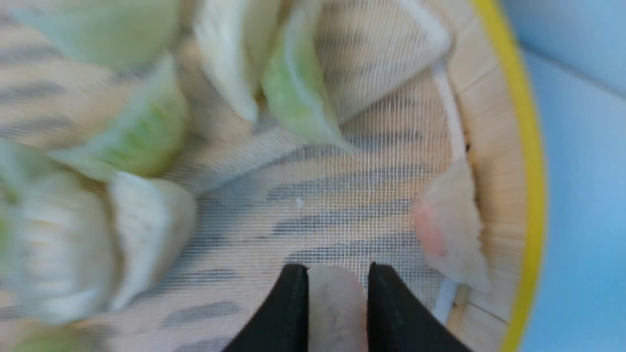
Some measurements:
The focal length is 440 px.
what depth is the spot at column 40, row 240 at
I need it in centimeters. about 13.8 cm
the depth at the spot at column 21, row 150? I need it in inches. about 5.8 in
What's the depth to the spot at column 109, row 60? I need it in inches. about 6.2 in
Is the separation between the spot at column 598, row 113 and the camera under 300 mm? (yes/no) yes
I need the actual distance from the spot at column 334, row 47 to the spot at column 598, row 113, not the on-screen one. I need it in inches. about 5.1 in
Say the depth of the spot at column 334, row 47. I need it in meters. about 0.170 m
